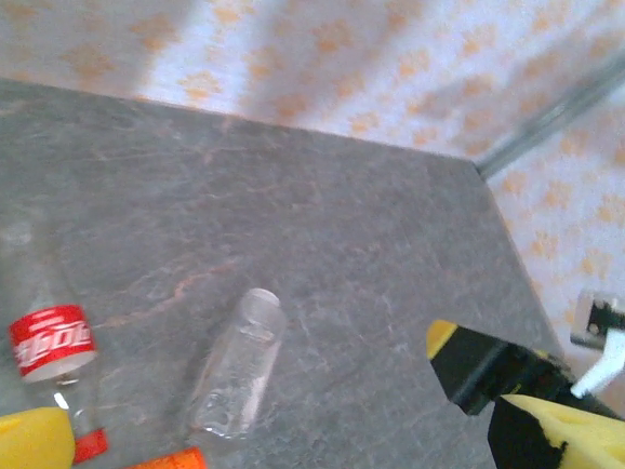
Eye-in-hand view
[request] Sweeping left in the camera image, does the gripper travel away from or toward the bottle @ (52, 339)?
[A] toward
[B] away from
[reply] [A]
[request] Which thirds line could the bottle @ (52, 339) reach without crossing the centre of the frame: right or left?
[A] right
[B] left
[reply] [B]
